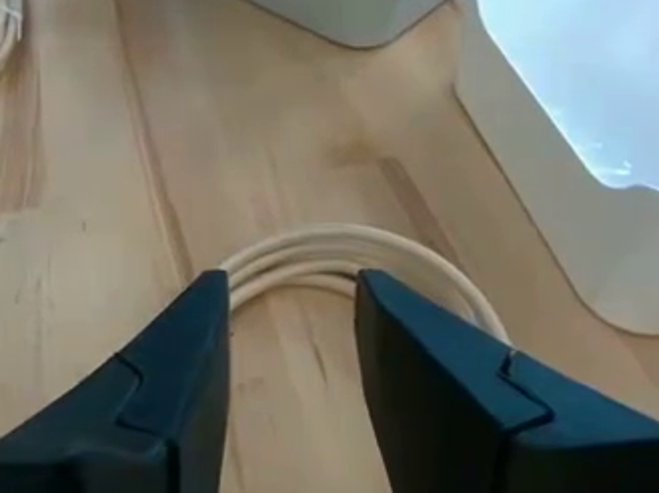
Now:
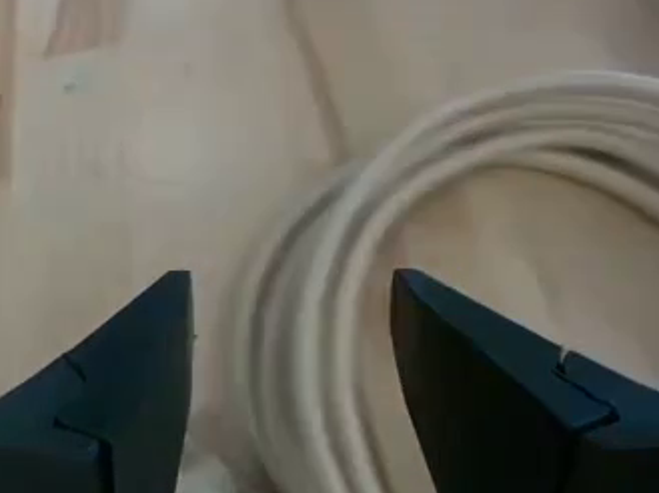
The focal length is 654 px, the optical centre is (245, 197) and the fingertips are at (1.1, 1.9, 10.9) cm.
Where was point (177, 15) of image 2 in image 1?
[79, 186]
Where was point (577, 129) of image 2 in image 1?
[340, 260]
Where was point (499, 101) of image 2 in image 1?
[295, 239]
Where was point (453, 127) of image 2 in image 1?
[265, 255]
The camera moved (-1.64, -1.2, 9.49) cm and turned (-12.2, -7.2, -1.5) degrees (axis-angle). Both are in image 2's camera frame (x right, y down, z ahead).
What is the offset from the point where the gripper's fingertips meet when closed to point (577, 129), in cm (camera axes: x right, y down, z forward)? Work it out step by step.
Match in image 1: (340, 260)
Lens distortion: small
With the camera's turn undone = (340, 260) rotated by (12.2, 7.2, 1.5) degrees = (427, 123)
Shift in x = 427 - 577 = -150 px
Pixels from centre = 427 - 245 = 182 px
Depth = (focal length · move right - pixels from centre · move ahead) / shift = (654 · (-1.64) - 182 · 9.49) / (-150) = (-1072.56 - 1727.18) / (-150) = -2799.74 / (-150) = 18.7 cm
Right of the camera = (x - centre x) · depth / focal length = (577 - 245) · 18.7 / 654 = 9.5 cm
Down from the camera = (y - centre y) · depth / focal length = (129 - 197) · 18.7 / 654 = -1.9 cm
From the fingertips = (right, down, depth) - fingertips = (9.5, -1.9, 18.7) - (1.1, 1.9, 10.9) = (8.4, -3.8, 7.8) cm
Between the fingers? no
